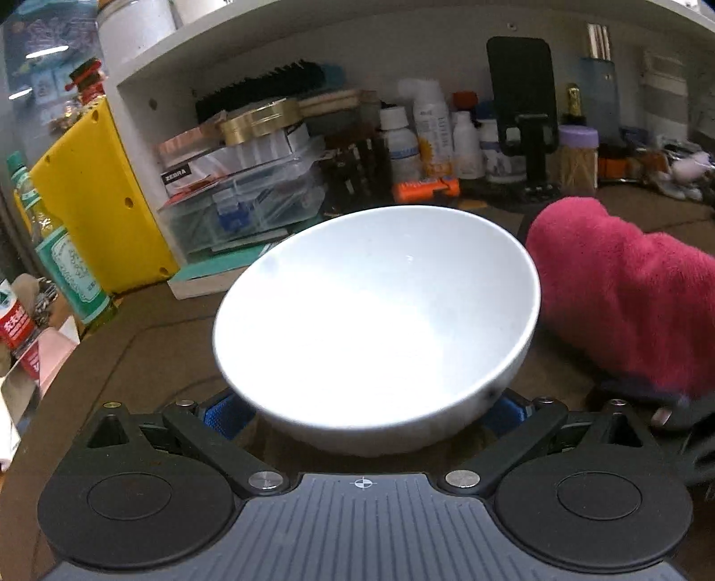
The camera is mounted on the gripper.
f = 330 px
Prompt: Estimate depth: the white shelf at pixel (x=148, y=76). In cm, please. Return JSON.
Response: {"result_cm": 23}

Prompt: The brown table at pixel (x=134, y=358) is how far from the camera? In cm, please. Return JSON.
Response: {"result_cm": 23}

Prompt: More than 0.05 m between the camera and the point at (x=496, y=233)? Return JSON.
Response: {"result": true}

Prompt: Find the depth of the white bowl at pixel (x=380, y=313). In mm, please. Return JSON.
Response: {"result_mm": 161}

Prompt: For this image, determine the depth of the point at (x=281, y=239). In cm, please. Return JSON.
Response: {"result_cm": 30}

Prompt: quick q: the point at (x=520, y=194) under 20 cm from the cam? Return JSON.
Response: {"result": false}

